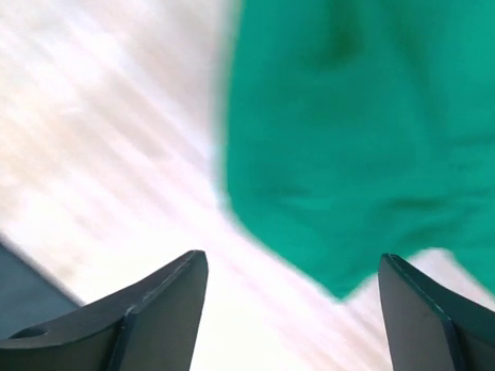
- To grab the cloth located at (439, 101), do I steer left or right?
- right
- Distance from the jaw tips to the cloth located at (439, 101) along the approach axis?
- 8.8cm in the pointing direction.
